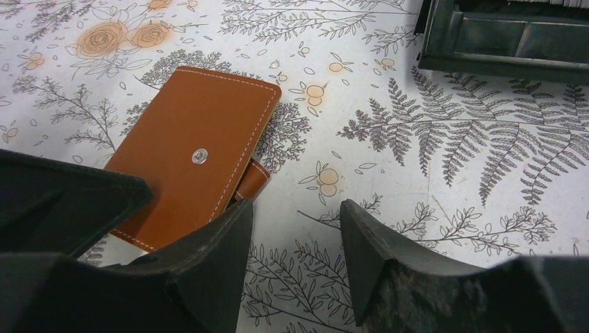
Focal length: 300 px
> does the gripper's pointing line pass within 2cm of the card holder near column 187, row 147
No.
> What is the depth gap between the gripper fingertips and the card holder, along the approach direction only? Use cm. Reply in plain English.
Roughly 2.8cm.
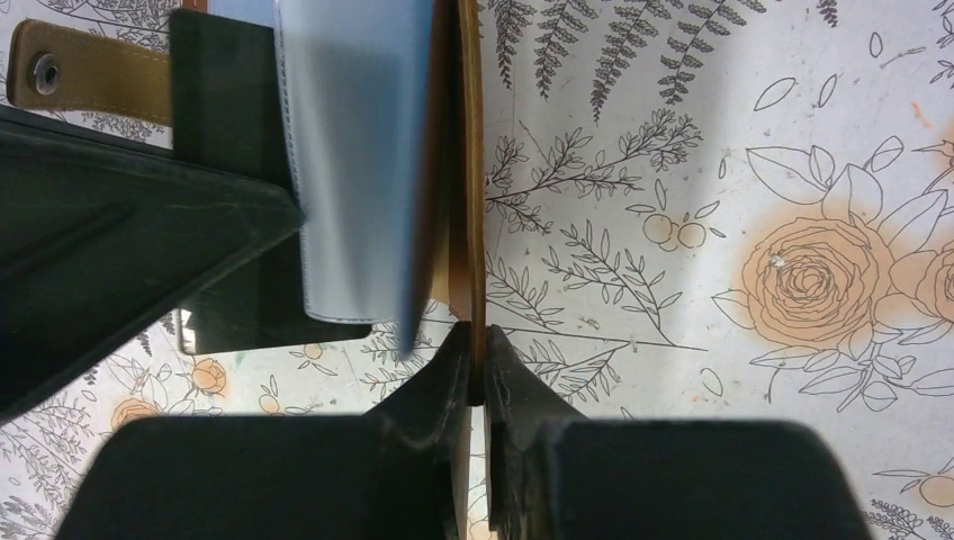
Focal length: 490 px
> What is the depth gap between the gripper fingertips and the tan strap near column 110, row 75, along the approach direction only? Use cm. Reply in plain English.
Roughly 3.7cm.
